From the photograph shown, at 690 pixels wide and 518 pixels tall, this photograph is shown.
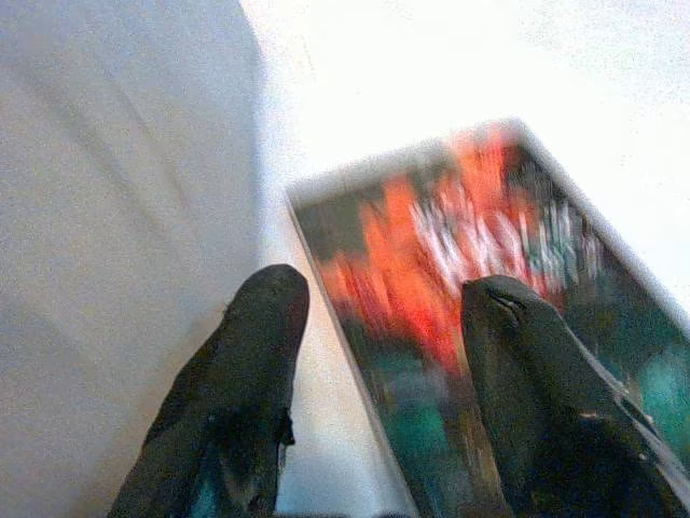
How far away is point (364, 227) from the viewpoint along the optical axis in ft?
0.786

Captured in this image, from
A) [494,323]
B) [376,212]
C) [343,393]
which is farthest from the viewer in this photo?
[376,212]

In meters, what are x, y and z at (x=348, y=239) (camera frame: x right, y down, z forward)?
(0.001, -0.012, 0.234)

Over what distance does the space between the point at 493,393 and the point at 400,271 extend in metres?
0.139

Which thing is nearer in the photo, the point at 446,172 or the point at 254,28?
the point at 446,172

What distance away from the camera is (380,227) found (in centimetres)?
23.9

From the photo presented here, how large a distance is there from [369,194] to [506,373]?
189 mm

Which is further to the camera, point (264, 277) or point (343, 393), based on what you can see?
point (343, 393)

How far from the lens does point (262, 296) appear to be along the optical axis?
0.088 m

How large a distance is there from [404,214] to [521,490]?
0.182 meters

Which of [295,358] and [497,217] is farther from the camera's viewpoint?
[497,217]

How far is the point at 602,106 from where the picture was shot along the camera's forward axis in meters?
0.318

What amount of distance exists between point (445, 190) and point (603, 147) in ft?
0.423

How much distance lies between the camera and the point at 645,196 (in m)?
0.268

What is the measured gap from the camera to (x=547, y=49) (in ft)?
1.174

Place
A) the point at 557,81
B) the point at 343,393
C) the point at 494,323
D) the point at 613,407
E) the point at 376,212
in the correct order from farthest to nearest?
the point at 557,81 → the point at 376,212 → the point at 343,393 → the point at 494,323 → the point at 613,407

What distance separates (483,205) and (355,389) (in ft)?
0.400

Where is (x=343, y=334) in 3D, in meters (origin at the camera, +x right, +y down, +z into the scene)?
(-0.002, 0.034, 0.208)

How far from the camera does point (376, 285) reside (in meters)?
0.219

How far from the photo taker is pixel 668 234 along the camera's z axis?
0.249 m

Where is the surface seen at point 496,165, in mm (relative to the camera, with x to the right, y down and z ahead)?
(90, -58, 265)

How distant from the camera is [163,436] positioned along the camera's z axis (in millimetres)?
63

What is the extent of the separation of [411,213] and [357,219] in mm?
30
